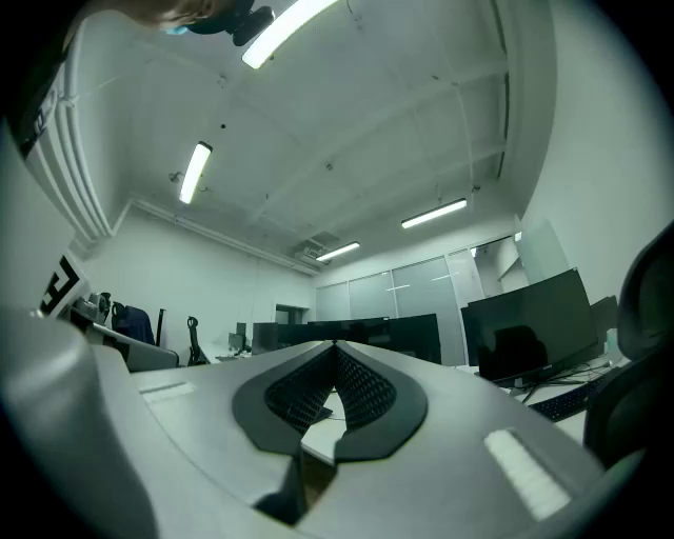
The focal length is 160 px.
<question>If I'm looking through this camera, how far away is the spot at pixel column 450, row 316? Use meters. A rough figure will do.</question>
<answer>2.4</answer>
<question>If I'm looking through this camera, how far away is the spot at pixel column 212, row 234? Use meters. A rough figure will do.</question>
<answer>2.5</answer>
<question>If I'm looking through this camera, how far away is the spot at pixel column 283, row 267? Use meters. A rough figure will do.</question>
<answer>4.2</answer>
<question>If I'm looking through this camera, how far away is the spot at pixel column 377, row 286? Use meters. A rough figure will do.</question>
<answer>3.5</answer>
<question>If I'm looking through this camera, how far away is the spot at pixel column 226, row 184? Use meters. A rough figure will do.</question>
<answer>2.3</answer>
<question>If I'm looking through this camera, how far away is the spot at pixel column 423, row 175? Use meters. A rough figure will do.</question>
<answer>2.3</answer>
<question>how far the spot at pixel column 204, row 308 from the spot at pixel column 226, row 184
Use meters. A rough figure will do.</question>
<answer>2.3</answer>
